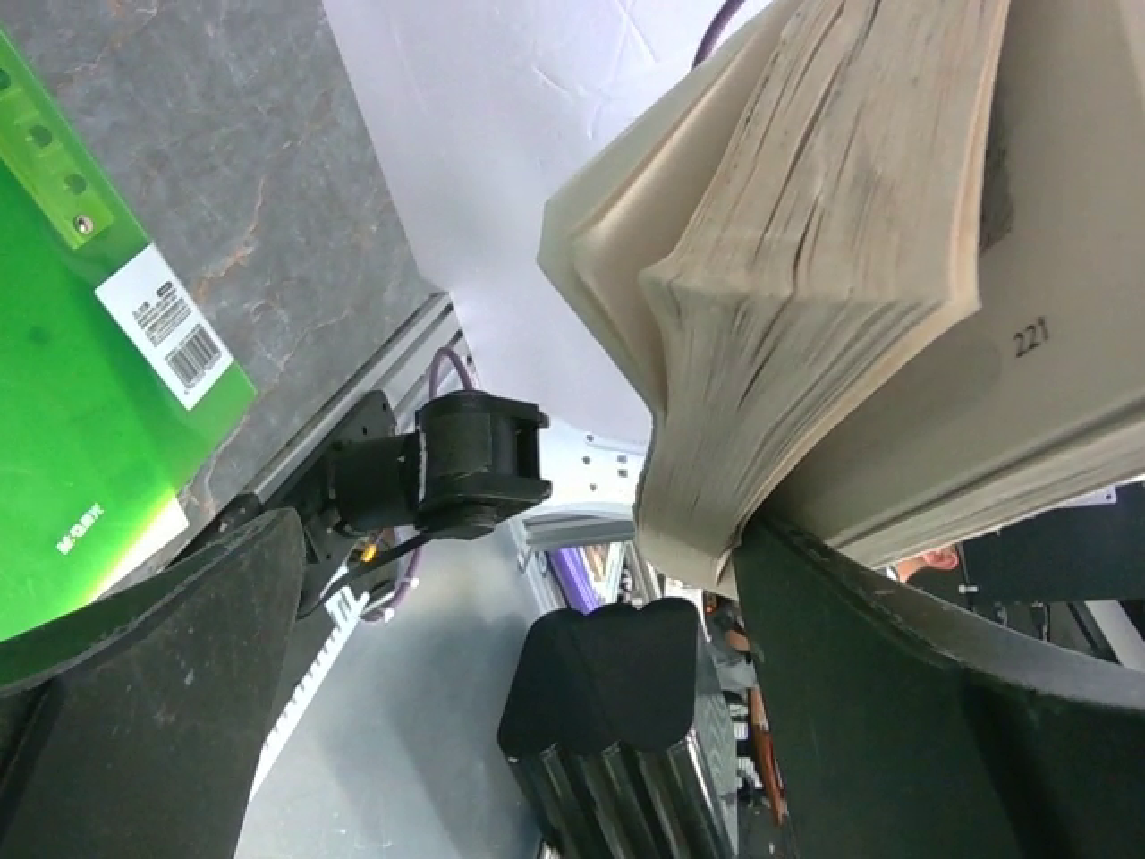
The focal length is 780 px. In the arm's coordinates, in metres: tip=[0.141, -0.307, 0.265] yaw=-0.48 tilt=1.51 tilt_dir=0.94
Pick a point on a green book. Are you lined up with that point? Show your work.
Green book: pixel (6, 392)
Spot straight below the gripper: (517, 528)
Error right in the picture: about 0.032 m (measured parallel to the ground, though from here the point appears left of the landing spot)
Error up in the picture: about 0.109 m
Picture right, in the arm's axes = (cos(yaw), sin(yaw)) = (cos(-0.48), sin(-0.48)) = (0.887, -0.462)
Picture up, in the arm's axes = (-sin(yaw), cos(yaw)) = (0.462, 0.887)
Move = error right * picture right + error up * picture up = 0.032 * (0.887, -0.462) + 0.109 * (0.462, 0.887) = (0.079, 0.082) m
Goal = tip + move = (0.141, -0.307) + (0.079, 0.082) = (0.220, -0.225) m
Length of the move = sqrt(0.079^2 + 0.082^2) = 0.114 m
Lined up (within 0.02 m)? 0.114 >= 0.02, so no
